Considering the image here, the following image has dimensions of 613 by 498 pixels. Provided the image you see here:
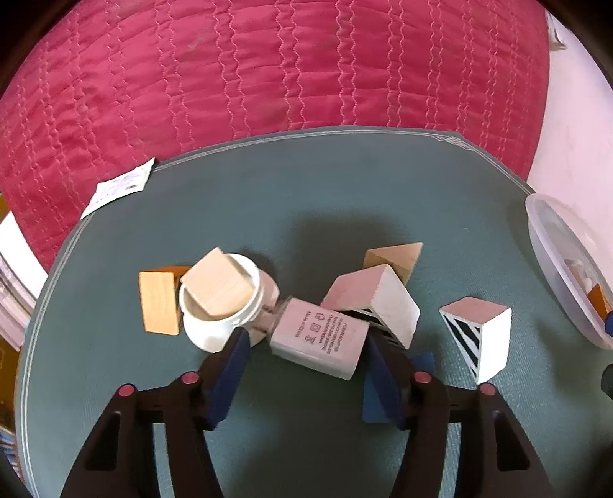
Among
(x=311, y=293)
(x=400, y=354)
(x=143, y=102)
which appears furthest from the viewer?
(x=143, y=102)

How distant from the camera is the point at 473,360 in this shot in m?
0.102

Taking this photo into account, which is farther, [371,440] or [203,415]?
[371,440]

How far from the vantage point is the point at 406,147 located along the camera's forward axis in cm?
31.3

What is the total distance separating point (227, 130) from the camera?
1.122 feet

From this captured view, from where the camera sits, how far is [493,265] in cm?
15.6

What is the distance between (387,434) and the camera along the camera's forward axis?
0.301 feet

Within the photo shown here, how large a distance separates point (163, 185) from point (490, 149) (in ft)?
2.527

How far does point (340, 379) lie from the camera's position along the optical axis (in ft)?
0.372

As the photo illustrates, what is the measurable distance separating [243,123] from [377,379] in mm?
415

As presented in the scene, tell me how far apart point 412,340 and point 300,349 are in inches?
2.65

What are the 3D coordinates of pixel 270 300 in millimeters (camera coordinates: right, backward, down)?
(-23, -140, 19)

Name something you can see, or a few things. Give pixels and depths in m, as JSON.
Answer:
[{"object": "blue block", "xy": [422, 360], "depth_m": 0.098}, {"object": "tan wedge", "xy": [395, 257], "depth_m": 0.126}, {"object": "white jar", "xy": [205, 333], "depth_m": 0.123}, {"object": "striped white block", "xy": [479, 337], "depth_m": 0.097}, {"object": "orange-tan block", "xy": [159, 303], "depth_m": 0.128}, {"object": "white power adapter", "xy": [320, 337], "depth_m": 0.107}]

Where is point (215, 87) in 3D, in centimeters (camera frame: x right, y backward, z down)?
(-15.4, -28.2, -30.1)

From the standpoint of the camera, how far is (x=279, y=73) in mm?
292

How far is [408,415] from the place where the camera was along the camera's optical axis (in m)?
0.060

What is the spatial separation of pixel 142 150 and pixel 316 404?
46.7 cm
